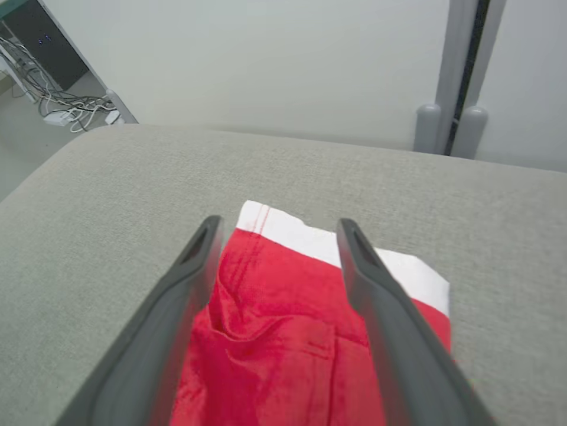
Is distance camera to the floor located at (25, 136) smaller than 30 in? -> No.
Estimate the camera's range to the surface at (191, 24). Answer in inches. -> 23.6 in.
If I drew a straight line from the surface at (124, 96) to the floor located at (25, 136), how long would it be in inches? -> 44.3 in.
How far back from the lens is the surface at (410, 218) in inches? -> 9.7 in.
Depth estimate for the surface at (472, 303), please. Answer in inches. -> 7.5 in.
